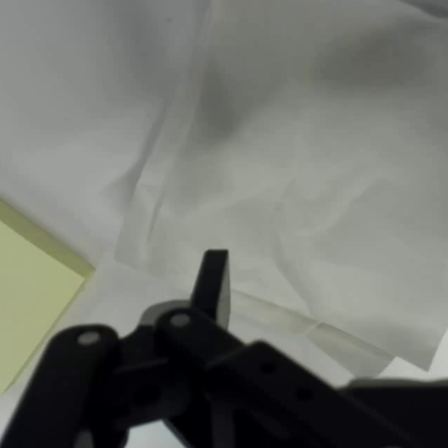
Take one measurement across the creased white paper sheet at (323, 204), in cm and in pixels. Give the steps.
True size ≈ 13.3 cm
Endpoints: (274, 324), (408, 5)
Apparent size = sqrt((408 - 274)^2 + (324 - 5)^2) = 346 px
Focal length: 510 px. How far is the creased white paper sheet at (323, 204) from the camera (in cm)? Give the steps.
Distance from the camera = focal length * true size / apparent size = 510 * 13.3 / 346 = 19.6 cm
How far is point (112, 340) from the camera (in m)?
0.108
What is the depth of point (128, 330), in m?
0.227
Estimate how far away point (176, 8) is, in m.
0.183
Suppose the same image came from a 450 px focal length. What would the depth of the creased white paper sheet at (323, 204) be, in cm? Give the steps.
Distance from the camera = focal length * true size / apparent size = 450 * 13.3 / 346 = 17.3 cm
